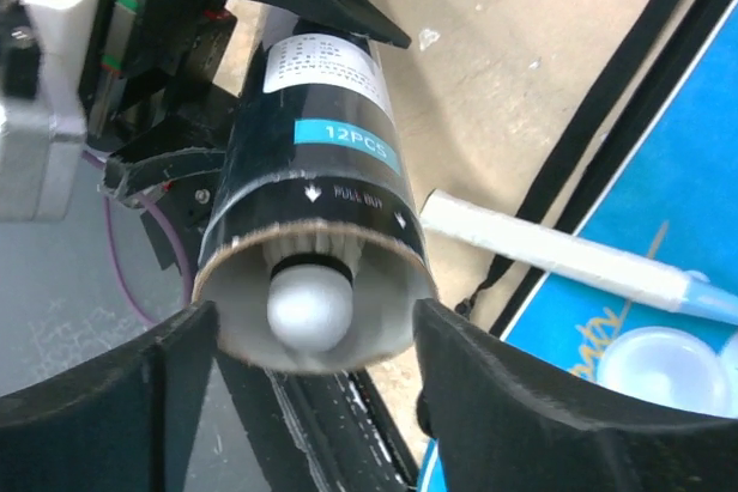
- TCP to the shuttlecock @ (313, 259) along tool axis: 0.2 inches
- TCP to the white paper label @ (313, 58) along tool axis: 3.9 inches
